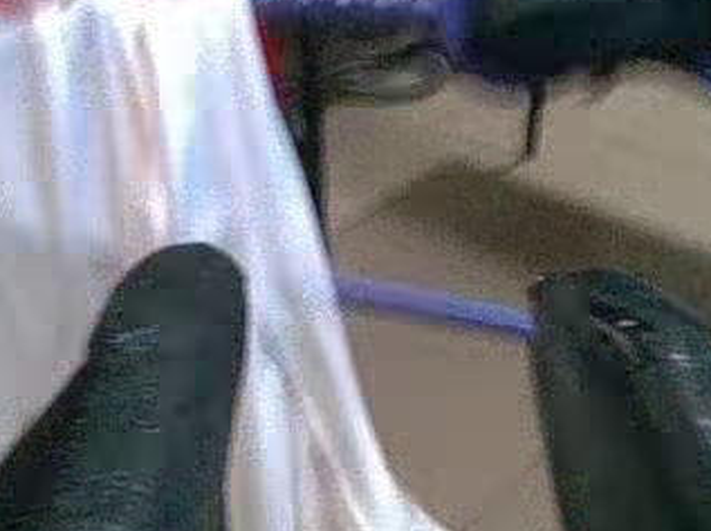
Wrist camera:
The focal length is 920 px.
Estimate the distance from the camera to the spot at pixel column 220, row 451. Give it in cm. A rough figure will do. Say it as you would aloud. seven centimetres
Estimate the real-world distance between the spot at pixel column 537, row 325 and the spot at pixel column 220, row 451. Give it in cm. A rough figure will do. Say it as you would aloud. four centimetres
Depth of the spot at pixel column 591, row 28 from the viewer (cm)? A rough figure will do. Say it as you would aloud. seventeen centimetres
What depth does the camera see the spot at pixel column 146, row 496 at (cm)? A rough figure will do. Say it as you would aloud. six centimetres
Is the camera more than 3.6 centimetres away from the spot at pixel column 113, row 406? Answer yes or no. yes
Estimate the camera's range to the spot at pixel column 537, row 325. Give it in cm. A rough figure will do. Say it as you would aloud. ten centimetres
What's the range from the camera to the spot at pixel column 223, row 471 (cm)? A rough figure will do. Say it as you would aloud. eight centimetres
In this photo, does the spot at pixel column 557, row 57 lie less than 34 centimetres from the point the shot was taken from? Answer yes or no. yes
